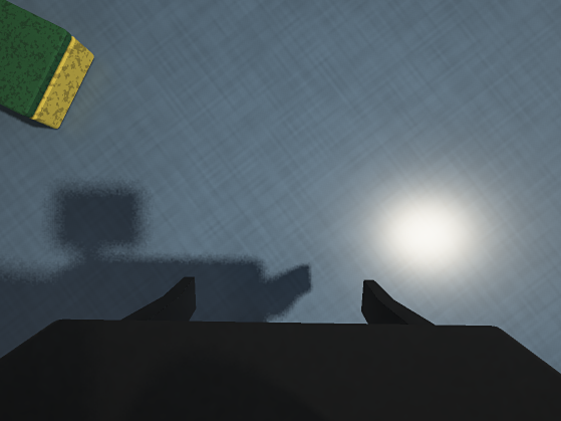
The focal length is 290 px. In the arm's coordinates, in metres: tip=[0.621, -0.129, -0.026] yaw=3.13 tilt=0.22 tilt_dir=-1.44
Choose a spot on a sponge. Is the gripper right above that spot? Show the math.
Sponge: at (19, 57)
Going straight down, the gripper lands at: (281, 276)
Offset right in the picture ≈ -0.164 m
Offset up in the picture ≈ 0.135 m
Picture right, in the arm's axes = (cos(yaw), sin(yaw)) = (cos(3.13), sin(3.13)) = (-1.000, 0.012)
Picture up, in the arm's axes = (-sin(yaw), cos(yaw)) = (-0.012, -1.000)
Move = offset right · picture right + offset up · picture up = -0.164 · (-1.000, 0.012) + 0.135 · (-0.012, -1.000) = (0.162, -0.137) m
Goal = tip + move = (0.621, -0.129) + (0.162, -0.137) = (0.783, -0.266) m
Length of the move = √(0.162² + (-0.137)²) = 0.212 m
Lined up (within 0.02 m)? 0.212 ≥ 0.02, so no
